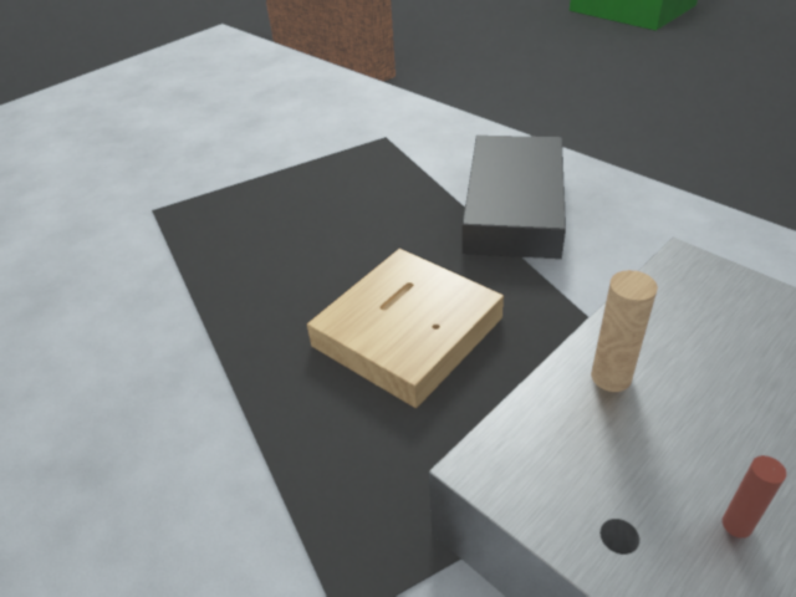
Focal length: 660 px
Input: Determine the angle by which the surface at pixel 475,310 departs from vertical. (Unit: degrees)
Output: 89
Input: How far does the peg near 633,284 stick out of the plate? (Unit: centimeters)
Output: 5.8
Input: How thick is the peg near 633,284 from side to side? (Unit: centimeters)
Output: 1.9
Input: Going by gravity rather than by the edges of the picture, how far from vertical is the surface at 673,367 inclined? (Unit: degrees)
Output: 90
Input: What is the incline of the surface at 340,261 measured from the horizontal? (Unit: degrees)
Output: 0
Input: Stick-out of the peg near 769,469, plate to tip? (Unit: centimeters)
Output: 3.8
